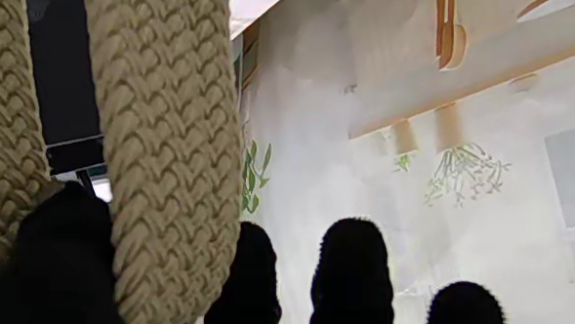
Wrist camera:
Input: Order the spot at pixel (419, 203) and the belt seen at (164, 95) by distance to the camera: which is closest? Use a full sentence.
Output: For the spot at pixel (419, 203) versus the belt seen at (164, 95), closer to the camera is the belt seen at (164, 95).
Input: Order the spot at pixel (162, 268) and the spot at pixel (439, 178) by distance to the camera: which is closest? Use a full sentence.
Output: For the spot at pixel (162, 268) versus the spot at pixel (439, 178), closer to the camera is the spot at pixel (162, 268).
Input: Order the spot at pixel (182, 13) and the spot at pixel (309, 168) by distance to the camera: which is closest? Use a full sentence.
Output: For the spot at pixel (182, 13) versus the spot at pixel (309, 168), closer to the camera is the spot at pixel (182, 13).
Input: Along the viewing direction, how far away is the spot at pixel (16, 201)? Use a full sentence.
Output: The distance from the camera to the spot at pixel (16, 201) comes out to 9.6 cm.
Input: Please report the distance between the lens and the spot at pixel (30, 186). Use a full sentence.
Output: The camera is separated from the spot at pixel (30, 186) by 9.8 cm.
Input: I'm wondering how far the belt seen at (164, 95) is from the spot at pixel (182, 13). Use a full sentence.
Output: The distance of the spot at pixel (182, 13) from the belt seen at (164, 95) is about 1.4 cm.
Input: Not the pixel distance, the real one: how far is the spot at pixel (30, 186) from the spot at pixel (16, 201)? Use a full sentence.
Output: distance from the spot at pixel (30, 186) to the spot at pixel (16, 201) is roughly 0.4 cm
